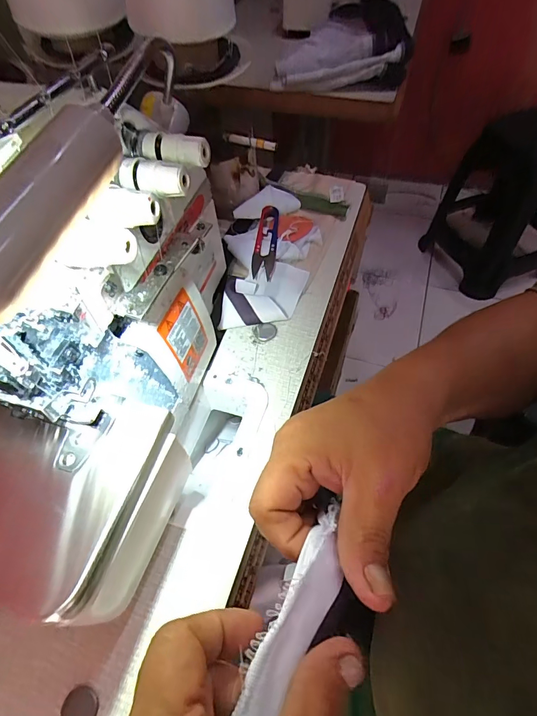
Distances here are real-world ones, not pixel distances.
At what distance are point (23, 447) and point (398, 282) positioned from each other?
1.494 meters

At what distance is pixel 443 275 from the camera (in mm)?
1468

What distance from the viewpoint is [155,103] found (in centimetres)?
29.3

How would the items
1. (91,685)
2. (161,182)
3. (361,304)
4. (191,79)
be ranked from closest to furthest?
(161,182)
(91,685)
(191,79)
(361,304)

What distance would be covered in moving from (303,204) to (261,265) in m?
0.130

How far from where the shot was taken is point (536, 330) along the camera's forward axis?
0.957 feet

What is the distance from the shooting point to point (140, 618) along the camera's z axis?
260 millimetres

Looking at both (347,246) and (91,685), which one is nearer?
(91,685)

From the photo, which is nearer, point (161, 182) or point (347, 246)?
point (161, 182)

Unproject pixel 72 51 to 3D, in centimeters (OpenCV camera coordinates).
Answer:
(-20.7, -32.3, 41.1)

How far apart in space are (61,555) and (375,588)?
0.487 feet

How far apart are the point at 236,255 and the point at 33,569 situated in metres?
0.347

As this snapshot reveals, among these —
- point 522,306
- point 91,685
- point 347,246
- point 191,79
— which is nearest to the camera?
point 91,685

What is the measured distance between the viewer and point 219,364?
369mm

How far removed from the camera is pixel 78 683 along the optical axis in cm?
24.1

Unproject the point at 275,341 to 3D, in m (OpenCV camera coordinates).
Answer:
(0.007, -0.016, 0.384)

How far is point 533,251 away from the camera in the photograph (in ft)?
4.391

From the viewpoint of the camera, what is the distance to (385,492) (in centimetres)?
19.5

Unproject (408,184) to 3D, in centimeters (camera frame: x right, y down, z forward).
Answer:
(65.2, -80.7, 181.2)

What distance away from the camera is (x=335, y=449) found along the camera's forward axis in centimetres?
20.2

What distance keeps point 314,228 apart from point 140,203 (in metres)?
0.299

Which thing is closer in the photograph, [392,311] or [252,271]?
[252,271]

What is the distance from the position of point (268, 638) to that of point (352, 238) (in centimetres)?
41.6
